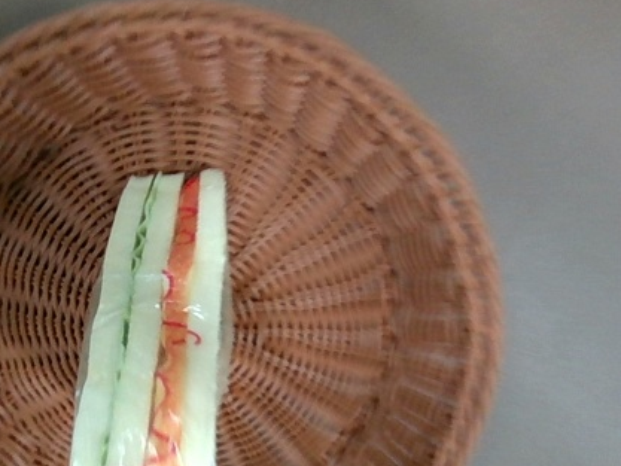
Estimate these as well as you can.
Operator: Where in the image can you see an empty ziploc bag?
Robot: I can't spot any empty ziploc bag.
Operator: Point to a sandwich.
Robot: (152, 358)
